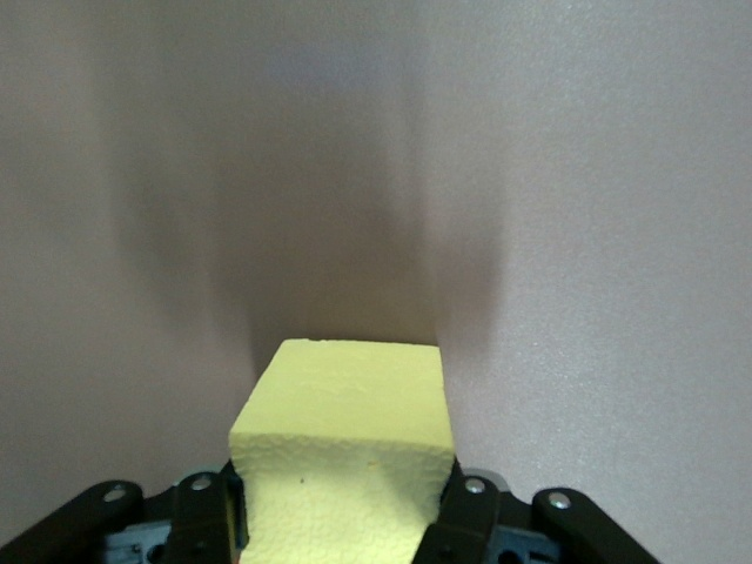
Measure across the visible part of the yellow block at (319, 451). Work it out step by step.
Real span ≈ 5.5 cm
Endpoints: (232, 451), (452, 451)
Apparent span = 452 − 232 = 220 px
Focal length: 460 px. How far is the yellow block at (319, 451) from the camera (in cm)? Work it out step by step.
Distance = focal length × real span ÷ apparent span = 460 × 5.5 ÷ 220 = 11.5 cm
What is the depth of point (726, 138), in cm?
14.2
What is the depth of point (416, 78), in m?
0.150
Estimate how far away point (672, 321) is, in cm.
15.7
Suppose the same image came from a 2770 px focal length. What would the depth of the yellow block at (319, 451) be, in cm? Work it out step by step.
Distance = focal length × real span ÷ apparent span = 2770 × 5.5 ÷ 220 = 69.2 cm
